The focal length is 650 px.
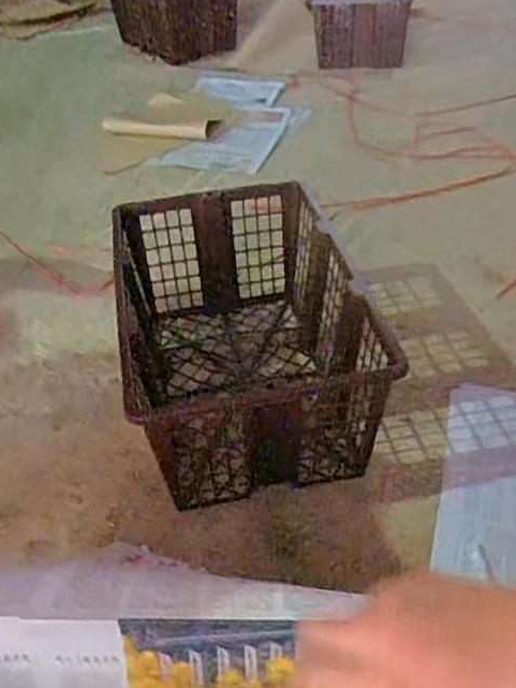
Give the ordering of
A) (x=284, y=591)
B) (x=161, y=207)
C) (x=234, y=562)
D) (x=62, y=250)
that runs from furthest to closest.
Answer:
(x=62, y=250)
(x=161, y=207)
(x=234, y=562)
(x=284, y=591)

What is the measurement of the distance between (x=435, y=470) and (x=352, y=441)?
0.366 feet

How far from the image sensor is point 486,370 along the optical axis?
0.962 metres

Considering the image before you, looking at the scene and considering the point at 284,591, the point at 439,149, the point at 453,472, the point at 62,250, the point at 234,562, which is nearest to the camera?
the point at 284,591

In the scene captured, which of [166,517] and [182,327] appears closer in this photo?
[166,517]

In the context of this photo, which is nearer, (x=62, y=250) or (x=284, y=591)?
(x=284, y=591)

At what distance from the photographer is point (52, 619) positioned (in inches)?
18.79

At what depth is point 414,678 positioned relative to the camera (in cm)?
32.7

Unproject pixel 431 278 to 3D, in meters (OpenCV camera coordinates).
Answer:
(0.299, -0.113, 1.118)

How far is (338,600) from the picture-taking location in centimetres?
49.3

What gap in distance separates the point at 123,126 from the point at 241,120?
0.886 ft

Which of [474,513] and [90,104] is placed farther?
[90,104]

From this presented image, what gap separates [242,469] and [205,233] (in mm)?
383

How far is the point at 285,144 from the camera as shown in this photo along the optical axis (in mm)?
1516

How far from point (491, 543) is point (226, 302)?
1.799 feet

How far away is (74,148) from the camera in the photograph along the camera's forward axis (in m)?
1.462

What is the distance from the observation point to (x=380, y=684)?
1.088ft

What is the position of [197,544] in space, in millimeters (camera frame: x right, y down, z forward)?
(-72, 239, 773)

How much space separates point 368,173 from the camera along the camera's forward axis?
1.559m

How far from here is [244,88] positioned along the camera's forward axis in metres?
1.659

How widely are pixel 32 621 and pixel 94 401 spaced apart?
1.614 ft

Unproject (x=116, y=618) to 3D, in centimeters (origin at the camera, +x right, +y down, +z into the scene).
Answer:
(-10.5, 20.3, 47.8)

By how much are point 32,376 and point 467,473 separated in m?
0.651
